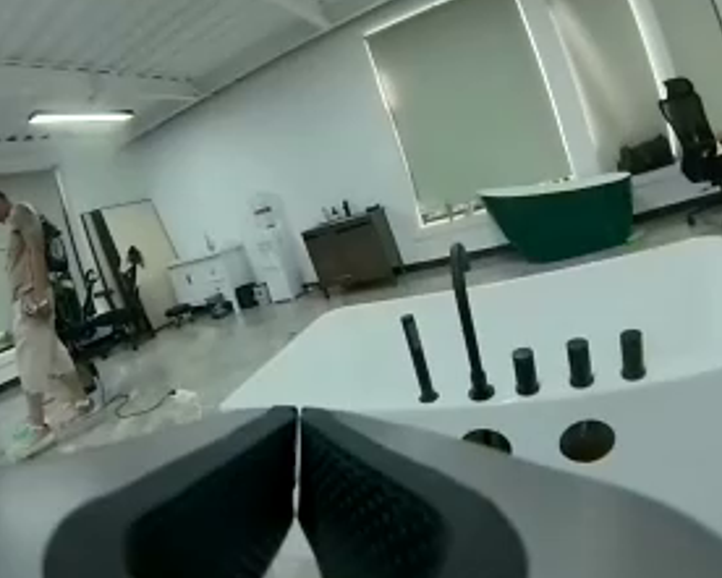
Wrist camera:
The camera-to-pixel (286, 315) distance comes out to 3.97 m.
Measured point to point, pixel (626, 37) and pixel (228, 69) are 4.13 m apart.
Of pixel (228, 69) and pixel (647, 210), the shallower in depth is pixel (647, 210).
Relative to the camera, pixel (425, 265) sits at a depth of 4.20 m.
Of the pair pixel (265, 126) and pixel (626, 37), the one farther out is pixel (265, 126).
